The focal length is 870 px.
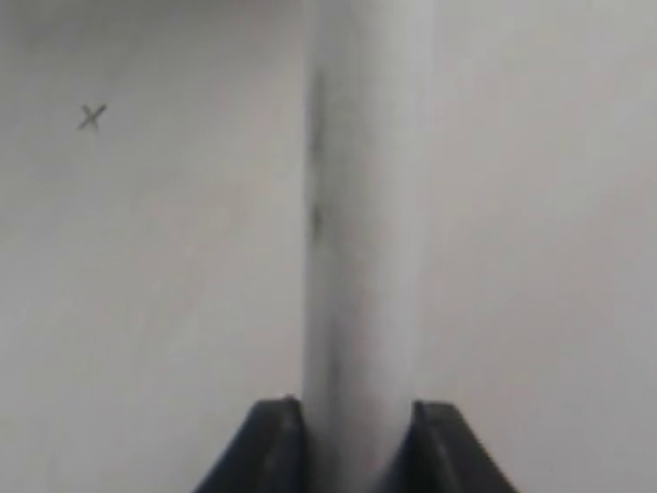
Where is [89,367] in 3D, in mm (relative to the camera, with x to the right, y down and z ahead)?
(-73, 37, 272)

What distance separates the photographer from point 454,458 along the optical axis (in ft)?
0.322

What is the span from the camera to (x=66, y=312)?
0.887ft

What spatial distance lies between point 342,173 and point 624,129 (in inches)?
8.49

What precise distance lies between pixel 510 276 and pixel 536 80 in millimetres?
63

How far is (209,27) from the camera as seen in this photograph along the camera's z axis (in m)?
0.267

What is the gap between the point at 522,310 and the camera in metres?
0.283

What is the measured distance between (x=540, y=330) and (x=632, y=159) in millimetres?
63

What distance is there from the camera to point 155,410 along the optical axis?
0.275 meters

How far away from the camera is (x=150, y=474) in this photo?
0.906ft

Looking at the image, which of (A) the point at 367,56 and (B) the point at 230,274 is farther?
(B) the point at 230,274

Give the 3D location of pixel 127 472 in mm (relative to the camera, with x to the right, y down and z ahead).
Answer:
(-62, 70, 276)

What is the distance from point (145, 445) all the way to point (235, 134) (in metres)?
0.101

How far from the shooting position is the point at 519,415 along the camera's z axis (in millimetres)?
286

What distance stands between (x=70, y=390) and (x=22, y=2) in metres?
0.117

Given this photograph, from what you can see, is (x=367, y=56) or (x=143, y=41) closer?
(x=367, y=56)

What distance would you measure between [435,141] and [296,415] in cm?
17.9

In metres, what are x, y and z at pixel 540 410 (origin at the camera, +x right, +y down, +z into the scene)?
(0.069, 0.054, 0.287)

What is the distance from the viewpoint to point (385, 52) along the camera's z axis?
0.086 meters

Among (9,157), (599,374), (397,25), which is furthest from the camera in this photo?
(599,374)

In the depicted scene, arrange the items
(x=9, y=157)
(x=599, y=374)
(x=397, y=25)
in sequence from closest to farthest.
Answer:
(x=397, y=25), (x=9, y=157), (x=599, y=374)

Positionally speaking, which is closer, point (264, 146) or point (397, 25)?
point (397, 25)

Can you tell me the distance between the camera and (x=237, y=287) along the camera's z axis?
0.901 ft
